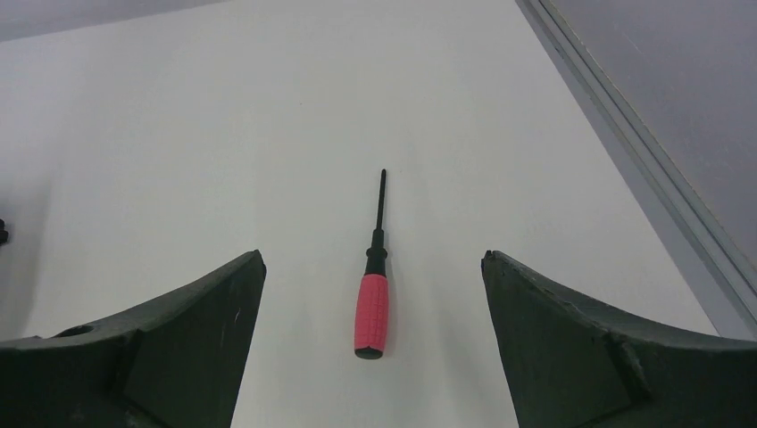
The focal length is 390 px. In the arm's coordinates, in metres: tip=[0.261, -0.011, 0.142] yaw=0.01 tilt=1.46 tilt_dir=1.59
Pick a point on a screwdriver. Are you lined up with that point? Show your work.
Screwdriver: pixel (372, 308)
Going straight down, the gripper lands at: (396, 347)
Offset right in the image ≈ -0.014 m
Offset up in the image ≈ 0.021 m
Image right, in the arm's axes = (cos(yaw), sin(yaw)) = (cos(0.01), sin(0.01)) = (1.000, 0.010)
Image up, in the arm's axes = (-sin(yaw), cos(yaw)) = (-0.010, 1.000)
Move = offset right × image right + offset up × image up = -0.014 × (1.000, 0.010) + 0.021 × (-0.010, 1.000) = (-0.014, 0.021) m
New position = tip + move = (0.261, -0.011) + (-0.014, 0.021) = (0.247, 0.010) m
Distance to move = √((-0.014)² + 0.021²) = 0.025 m
Lined up (within 0.02 m)? 0.025 ≥ 0.02, so no
